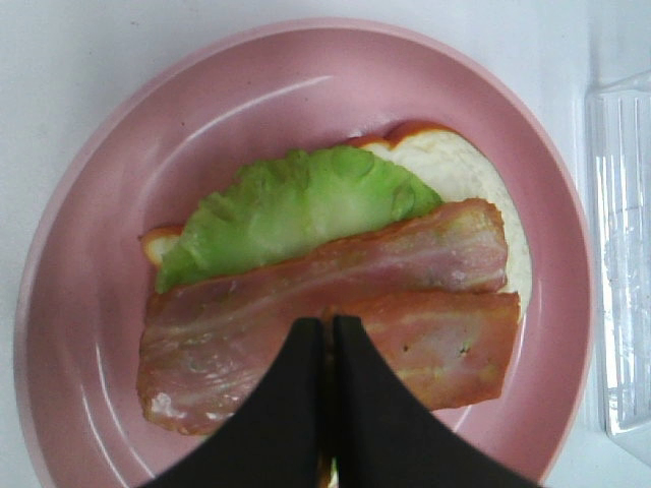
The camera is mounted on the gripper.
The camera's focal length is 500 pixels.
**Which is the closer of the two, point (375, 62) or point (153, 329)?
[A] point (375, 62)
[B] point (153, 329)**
[B] point (153, 329)

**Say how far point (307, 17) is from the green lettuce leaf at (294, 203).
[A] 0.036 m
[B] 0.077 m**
[B] 0.077 m

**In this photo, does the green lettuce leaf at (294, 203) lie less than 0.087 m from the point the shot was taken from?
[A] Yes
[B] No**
[B] No

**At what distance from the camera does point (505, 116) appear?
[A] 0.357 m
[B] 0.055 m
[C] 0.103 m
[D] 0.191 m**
[D] 0.191 m

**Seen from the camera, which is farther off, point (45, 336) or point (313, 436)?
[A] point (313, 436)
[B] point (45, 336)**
[B] point (45, 336)

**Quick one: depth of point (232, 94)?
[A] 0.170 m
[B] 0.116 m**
[A] 0.170 m

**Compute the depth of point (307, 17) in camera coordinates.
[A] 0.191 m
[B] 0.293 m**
[A] 0.191 m

